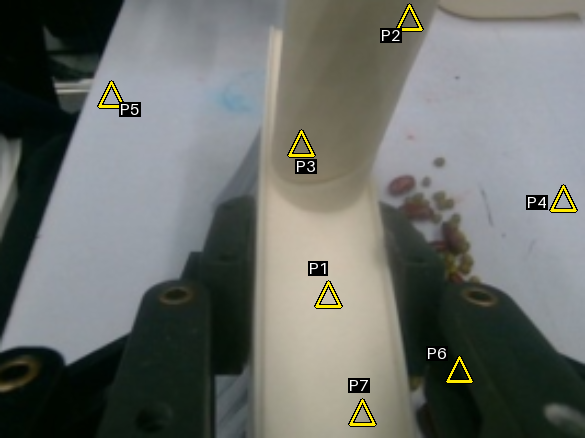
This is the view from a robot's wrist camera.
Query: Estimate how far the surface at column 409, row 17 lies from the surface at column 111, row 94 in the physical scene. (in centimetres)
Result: about 21.5 centimeters
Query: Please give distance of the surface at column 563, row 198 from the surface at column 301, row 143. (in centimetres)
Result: about 16.6 centimeters
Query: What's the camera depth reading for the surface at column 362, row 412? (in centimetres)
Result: about 6.8 centimeters
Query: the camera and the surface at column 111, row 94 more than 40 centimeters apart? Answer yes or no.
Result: no
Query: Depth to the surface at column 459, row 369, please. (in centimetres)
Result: about 6.7 centimeters
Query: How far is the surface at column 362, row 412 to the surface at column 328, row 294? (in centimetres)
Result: about 2.2 centimeters
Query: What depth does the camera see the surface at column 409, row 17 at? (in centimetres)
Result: about 6.6 centimeters
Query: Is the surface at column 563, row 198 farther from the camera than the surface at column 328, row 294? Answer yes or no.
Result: yes
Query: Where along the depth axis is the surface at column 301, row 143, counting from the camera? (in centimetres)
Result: about 8.8 centimeters
